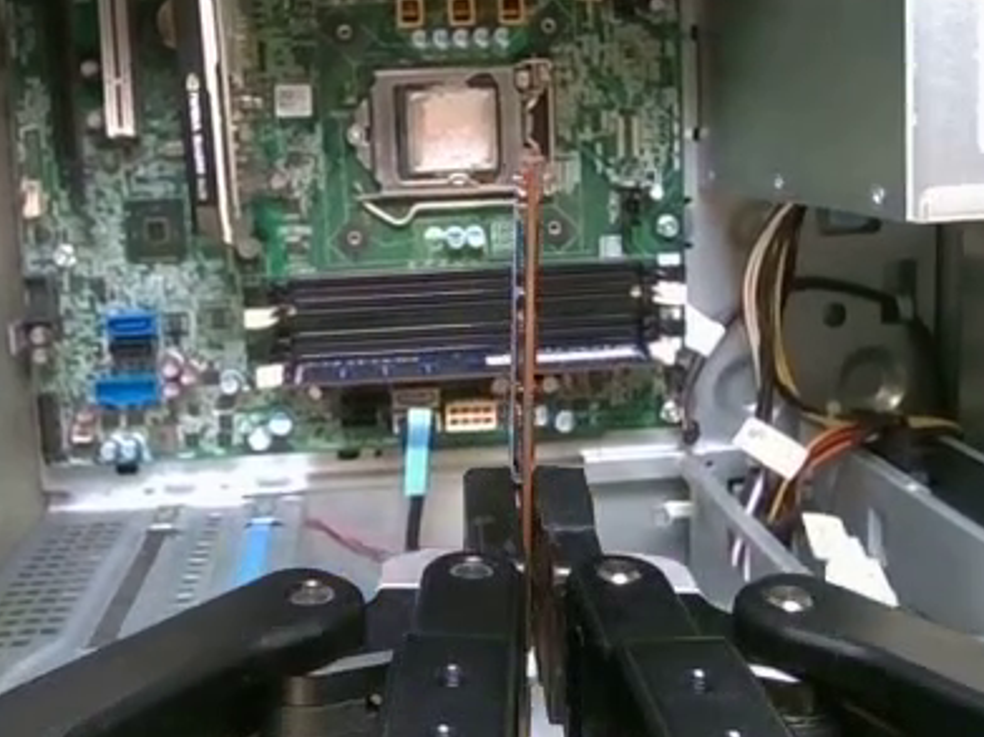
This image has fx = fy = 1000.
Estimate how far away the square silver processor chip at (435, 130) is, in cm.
36.8
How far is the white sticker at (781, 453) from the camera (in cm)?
35.2
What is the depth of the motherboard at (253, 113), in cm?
36.6
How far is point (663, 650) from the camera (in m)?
0.097
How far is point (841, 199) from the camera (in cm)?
26.9
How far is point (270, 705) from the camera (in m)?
0.101
